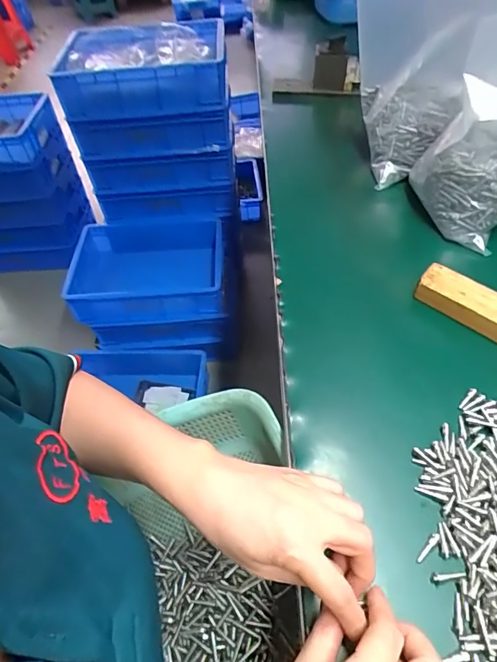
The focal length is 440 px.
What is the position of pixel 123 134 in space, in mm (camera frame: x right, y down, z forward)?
(-306, -480, 1073)

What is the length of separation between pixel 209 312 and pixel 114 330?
0.27 meters

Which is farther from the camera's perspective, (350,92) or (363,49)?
(350,92)

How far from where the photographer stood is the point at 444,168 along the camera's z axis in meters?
0.50

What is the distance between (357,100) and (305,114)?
9.0cm

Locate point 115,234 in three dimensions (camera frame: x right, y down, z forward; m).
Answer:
(-0.389, -0.284, 1.291)

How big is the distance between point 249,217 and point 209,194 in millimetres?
513

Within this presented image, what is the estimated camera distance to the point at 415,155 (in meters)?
0.58

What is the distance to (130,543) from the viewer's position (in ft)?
0.91

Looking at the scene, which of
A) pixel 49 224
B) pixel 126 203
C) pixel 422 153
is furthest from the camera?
pixel 49 224

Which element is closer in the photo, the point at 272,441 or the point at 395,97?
the point at 272,441

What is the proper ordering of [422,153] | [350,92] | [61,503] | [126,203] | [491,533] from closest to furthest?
1. [61,503]
2. [491,533]
3. [422,153]
4. [350,92]
5. [126,203]

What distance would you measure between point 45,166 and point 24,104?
244 millimetres

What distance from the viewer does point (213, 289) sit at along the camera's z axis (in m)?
1.12

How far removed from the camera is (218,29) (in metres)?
1.15

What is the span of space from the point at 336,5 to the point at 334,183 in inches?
21.44

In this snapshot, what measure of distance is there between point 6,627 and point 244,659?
251 millimetres

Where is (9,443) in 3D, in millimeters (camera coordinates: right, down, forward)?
(-133, 63, 244)

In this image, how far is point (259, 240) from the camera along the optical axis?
1780 mm

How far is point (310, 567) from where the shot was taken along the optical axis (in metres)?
0.26

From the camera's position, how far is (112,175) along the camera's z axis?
1.15 metres

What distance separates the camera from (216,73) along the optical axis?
1007mm

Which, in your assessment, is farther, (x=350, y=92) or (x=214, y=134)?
(x=214, y=134)
